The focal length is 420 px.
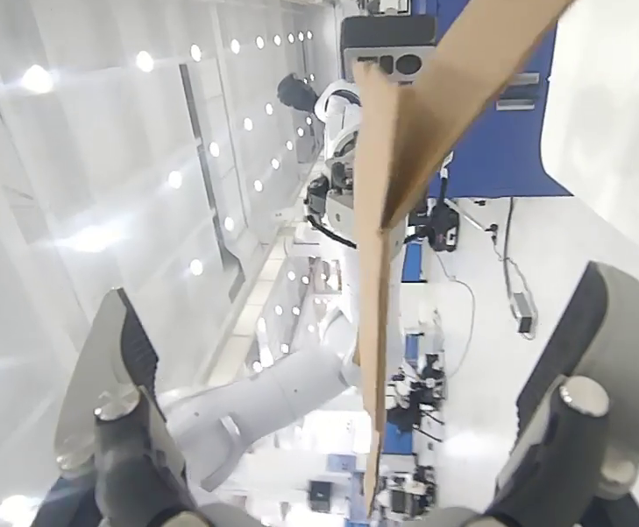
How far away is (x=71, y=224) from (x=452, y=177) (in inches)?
160.06

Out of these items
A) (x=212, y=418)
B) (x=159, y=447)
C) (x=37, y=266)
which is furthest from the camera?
(x=37, y=266)

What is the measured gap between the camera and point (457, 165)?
4.054 feet

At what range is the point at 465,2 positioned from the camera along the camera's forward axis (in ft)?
3.454

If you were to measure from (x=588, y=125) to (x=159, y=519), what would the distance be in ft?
1.867

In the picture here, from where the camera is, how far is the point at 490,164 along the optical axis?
121.6 cm

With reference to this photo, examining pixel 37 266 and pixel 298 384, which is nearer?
pixel 298 384

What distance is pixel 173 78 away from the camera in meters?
5.579

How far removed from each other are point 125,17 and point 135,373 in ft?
19.566

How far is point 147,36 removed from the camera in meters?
5.154

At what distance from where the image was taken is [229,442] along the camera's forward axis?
1.909 feet

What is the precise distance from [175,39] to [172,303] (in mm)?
3570

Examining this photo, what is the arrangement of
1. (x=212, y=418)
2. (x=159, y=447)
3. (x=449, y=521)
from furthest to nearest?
(x=212, y=418), (x=159, y=447), (x=449, y=521)

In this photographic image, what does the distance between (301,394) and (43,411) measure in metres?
4.222

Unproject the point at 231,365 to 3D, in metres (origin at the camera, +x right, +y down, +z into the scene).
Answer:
(-1.208, 1.466, 6.114)

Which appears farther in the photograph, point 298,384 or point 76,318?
point 76,318

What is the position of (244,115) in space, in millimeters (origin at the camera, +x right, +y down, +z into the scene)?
(-1200, -2563, 7151)

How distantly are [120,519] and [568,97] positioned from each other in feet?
2.087

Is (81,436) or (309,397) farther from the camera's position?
(309,397)

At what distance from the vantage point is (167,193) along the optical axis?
5473mm

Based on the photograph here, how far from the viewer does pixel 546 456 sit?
6.6cm

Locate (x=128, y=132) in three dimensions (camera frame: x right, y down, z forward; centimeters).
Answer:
(-219.3, -154.6, 486.6)

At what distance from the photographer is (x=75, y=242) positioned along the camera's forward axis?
419.6 cm
